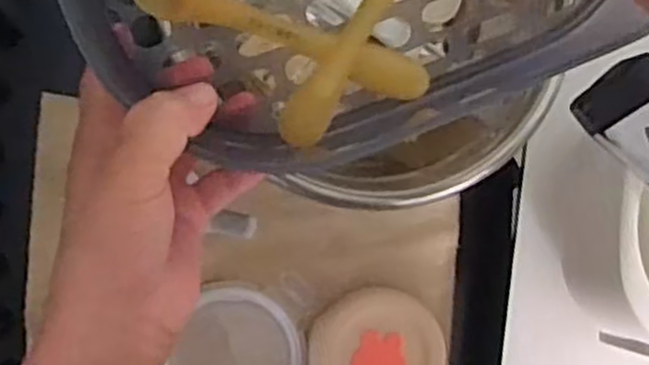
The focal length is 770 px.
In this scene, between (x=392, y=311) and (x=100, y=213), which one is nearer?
(x=100, y=213)

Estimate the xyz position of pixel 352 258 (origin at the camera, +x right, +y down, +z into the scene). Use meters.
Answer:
(0.021, 0.058, 0.583)

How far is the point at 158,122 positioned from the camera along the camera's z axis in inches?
10.76

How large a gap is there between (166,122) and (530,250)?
0.36 m

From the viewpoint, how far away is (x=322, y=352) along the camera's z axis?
55.8 cm

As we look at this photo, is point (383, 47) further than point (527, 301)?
No

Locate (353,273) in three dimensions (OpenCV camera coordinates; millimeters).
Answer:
(22, 70, 584)

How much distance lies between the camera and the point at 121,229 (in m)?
0.27

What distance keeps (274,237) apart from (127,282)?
28.8cm

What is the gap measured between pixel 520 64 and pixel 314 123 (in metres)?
0.12

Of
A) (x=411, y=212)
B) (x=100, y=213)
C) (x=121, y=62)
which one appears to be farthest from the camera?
(x=411, y=212)

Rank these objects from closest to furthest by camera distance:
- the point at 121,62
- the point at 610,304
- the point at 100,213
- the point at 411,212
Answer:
the point at 100,213, the point at 121,62, the point at 610,304, the point at 411,212

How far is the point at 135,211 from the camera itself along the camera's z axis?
0.27 m

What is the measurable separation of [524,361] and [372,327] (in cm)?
11.4

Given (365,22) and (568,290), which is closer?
(365,22)

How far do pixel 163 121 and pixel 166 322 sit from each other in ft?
0.26

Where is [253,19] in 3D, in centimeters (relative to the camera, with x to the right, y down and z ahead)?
(-3.2, -7.2, 34.6)

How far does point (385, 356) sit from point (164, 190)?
323 mm

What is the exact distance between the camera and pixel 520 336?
0.56 meters

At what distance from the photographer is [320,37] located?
1.143 feet

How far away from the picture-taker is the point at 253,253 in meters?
0.57

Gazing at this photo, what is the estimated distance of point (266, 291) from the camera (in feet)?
1.86

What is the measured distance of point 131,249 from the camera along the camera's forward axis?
10.93 inches
